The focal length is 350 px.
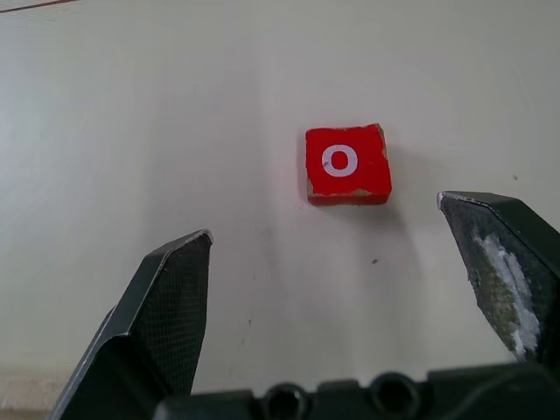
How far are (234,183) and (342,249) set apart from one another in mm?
55

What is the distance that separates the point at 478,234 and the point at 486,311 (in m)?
0.02

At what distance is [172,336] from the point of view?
7.3cm

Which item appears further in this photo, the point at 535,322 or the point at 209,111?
the point at 209,111

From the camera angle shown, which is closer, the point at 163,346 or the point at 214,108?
the point at 163,346

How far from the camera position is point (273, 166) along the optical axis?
154 millimetres

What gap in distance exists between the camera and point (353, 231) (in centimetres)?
13.9

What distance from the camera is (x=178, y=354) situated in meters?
0.07

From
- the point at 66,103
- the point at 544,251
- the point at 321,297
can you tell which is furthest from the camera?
the point at 66,103

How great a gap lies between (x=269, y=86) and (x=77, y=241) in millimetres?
114

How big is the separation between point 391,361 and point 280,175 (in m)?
0.09

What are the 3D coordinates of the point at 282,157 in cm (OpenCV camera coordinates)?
(0.3, -2.3, 15.5)

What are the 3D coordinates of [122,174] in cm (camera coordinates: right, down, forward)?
(-7.1, -1.6, 16.1)

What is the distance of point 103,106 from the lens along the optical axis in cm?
17.7

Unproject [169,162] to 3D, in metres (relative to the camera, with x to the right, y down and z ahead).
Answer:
(-0.050, -0.022, 0.161)

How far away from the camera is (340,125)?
15.7 cm

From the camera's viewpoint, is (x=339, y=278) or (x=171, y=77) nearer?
(x=339, y=278)

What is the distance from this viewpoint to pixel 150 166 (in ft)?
0.53

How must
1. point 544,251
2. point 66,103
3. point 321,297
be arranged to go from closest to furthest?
1. point 544,251
2. point 321,297
3. point 66,103

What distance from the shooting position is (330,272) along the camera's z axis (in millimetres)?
134

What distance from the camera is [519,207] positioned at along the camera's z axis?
2.99 inches

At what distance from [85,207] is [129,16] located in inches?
4.69

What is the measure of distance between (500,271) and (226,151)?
119 millimetres
